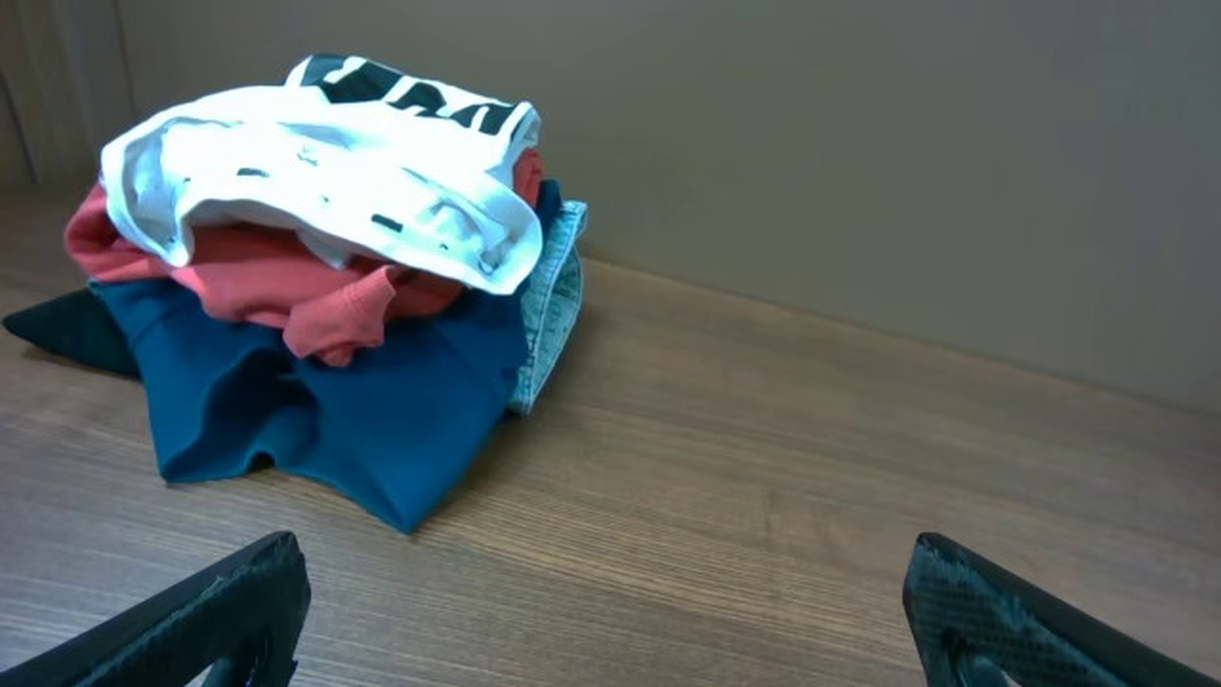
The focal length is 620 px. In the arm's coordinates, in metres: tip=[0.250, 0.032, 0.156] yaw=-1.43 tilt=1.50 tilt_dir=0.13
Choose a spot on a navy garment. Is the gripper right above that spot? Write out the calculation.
Navy garment: pixel (374, 426)
Going straight down, the gripper lands: below the picture
Error right in the picture ≈ -0.089 m
Error up in the picture ≈ 0.175 m
Picture right, in the arm's axes = (cos(yaw), sin(yaw)) = (cos(-1.43), sin(-1.43)) = (0.140, -0.990)
Picture up, in the arm's axes = (-sin(yaw), cos(yaw)) = (0.990, 0.140)
Move = error right * picture right + error up * picture up = -0.089 * (0.140, -0.990) + 0.175 * (0.990, 0.140) = (0.161, 0.113) m
New position = tip + move = (0.250, 0.032) + (0.161, 0.113) = (0.411, 0.145) m
Length of the move = sqrt(0.161^2 + 0.113^2) = 0.197 m
Lined up (within 0.02 m)? 0.197 >= 0.02, so no
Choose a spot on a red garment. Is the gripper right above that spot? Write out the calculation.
Red garment: pixel (256, 275)
Going straight down, the gripper lands: below the picture
Error right in the picture ≈ -0.153 m
Error up in the picture ≈ 0.197 m
Picture right, in the arm's axes = (cos(yaw), sin(yaw)) = (cos(-1.43), sin(-1.43)) = (0.140, -0.990)
Picture up, in the arm's axes = (-sin(yaw), cos(yaw)) = (0.990, 0.140)
Move = error right * picture right + error up * picture up = -0.153 * (0.140, -0.990) + 0.197 * (0.990, 0.140) = (0.174, 0.179) m
New position = tip + move = (0.250, 0.032) + (0.174, 0.179) = (0.424, 0.211) m
Length of the move = sqrt(0.174^2 + 0.179^2) = 0.250 m
Lined up (within 0.02 m)? 0.250 >= 0.02, so no
